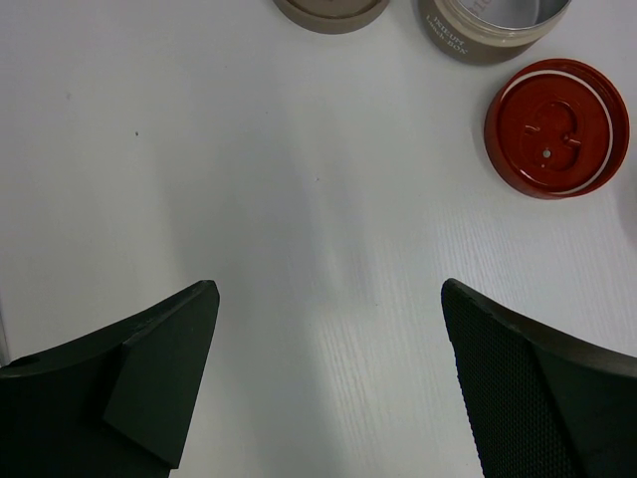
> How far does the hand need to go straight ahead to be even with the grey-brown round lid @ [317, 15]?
26.6cm
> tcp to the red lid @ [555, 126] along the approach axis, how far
20.6cm
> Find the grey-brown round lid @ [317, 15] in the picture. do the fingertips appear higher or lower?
lower
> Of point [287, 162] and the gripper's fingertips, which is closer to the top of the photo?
point [287, 162]
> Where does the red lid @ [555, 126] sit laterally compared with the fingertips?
right: 19.5cm
